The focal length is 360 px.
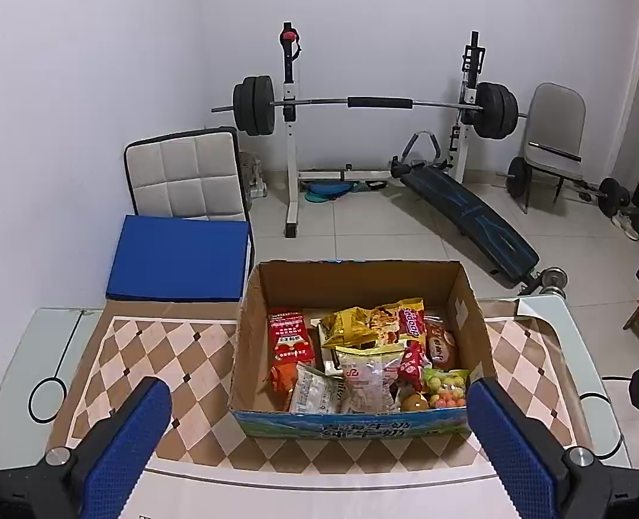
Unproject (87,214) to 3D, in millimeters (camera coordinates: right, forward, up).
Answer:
(-646, 862, 129)

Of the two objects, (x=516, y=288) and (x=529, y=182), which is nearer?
(x=516, y=288)

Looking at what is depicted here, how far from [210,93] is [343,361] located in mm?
1967

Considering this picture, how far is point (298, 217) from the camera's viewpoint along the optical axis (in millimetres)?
2108

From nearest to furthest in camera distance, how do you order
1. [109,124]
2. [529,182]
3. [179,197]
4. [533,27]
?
[109,124] < [179,197] < [533,27] < [529,182]

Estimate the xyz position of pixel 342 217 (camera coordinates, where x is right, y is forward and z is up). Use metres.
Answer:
(0.133, 2.095, 0.245)

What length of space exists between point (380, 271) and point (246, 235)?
0.661 m

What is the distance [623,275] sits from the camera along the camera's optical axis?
5.371 feet

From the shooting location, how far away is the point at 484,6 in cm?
152.1

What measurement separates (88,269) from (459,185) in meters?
1.865

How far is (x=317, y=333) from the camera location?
0.588 metres

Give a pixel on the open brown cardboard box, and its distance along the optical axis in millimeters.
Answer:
[357, 279], 583 millimeters

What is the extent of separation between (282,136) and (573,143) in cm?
187.6

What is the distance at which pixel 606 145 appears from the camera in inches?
78.98

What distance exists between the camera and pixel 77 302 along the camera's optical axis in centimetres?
81.2

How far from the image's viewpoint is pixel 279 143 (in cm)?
219.8

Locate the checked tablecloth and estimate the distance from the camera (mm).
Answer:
(174, 362), 560 mm

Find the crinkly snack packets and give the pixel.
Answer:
(364,362)

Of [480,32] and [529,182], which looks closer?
[480,32]

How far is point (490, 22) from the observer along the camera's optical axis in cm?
158.5
